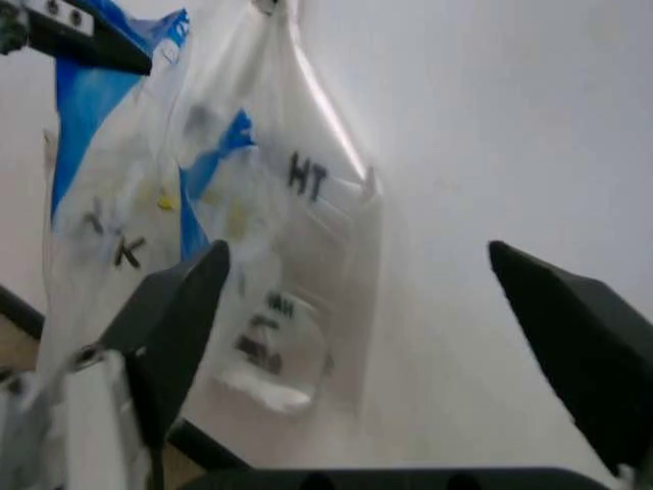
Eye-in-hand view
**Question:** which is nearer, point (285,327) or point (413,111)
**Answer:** point (413,111)

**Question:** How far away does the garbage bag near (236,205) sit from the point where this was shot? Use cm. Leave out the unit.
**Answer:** 43.2

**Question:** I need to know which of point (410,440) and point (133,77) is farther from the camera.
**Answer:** point (410,440)

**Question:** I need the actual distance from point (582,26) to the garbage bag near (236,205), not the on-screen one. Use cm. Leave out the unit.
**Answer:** 39.0

